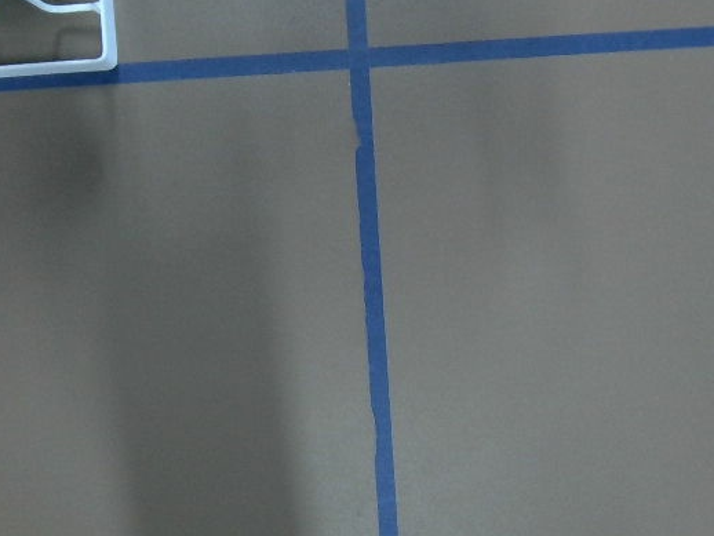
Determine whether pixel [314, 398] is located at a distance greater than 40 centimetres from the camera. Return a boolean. false
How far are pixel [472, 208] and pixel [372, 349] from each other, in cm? 8.9
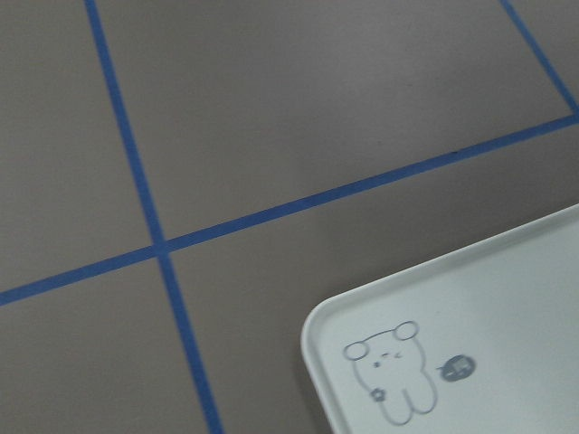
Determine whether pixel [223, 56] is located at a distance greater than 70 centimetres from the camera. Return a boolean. false
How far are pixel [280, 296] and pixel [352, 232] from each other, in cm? 7.7
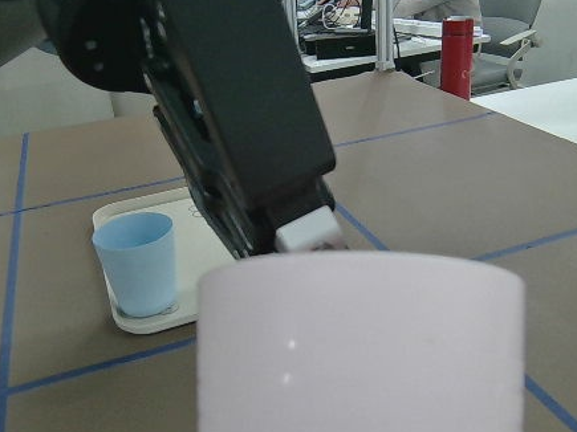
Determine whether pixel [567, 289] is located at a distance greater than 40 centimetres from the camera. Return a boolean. true
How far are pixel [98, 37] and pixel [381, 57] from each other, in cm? 123.4
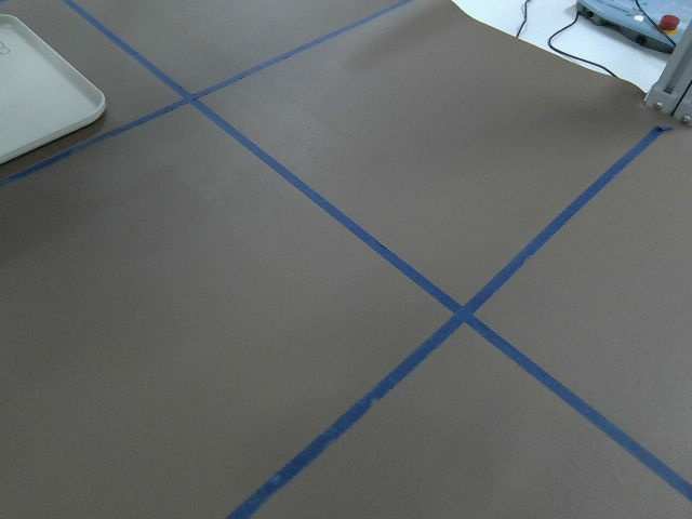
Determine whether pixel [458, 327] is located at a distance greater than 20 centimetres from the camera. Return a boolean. true
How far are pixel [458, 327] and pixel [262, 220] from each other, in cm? 20.0
